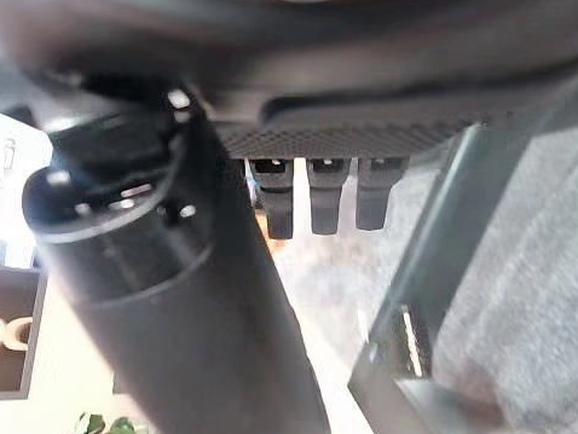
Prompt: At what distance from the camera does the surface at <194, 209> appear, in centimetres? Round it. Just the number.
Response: 6

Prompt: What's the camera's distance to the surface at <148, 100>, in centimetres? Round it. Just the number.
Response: 6

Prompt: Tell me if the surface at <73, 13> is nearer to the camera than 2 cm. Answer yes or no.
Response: No.

